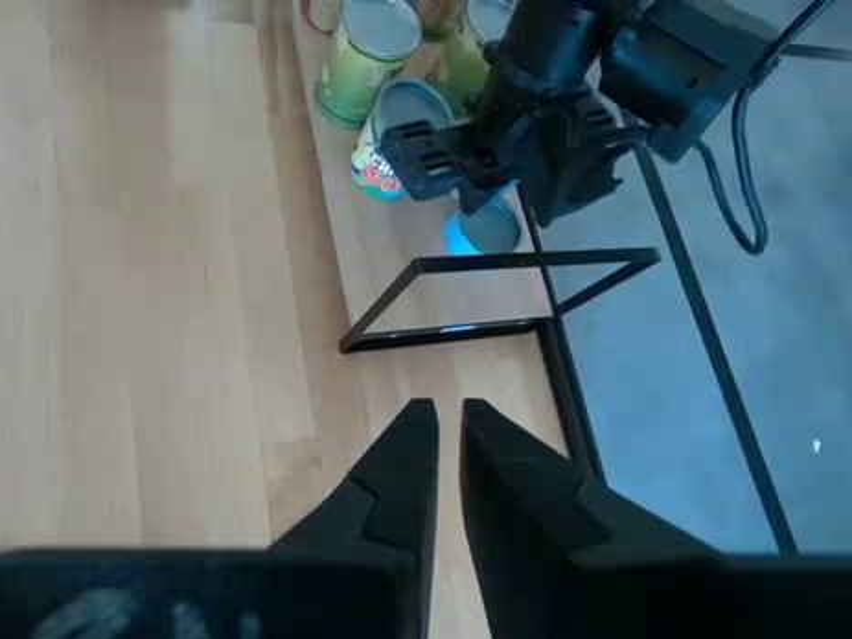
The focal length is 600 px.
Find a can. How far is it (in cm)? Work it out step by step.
Position in the image: (378, 30)
Edges: (332, 49), (398, 73)
Apparent size = sqrt((398 - 332)**2 + (73 - 49)**2) = 70 px
Physical size ~ 5.8 cm
Distance = focal length * physical size / apparent size = 600 * 5.8 / 70 = 49.7 cm
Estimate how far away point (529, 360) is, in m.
0.59
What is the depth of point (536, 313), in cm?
55.7
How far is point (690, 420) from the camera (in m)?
1.69
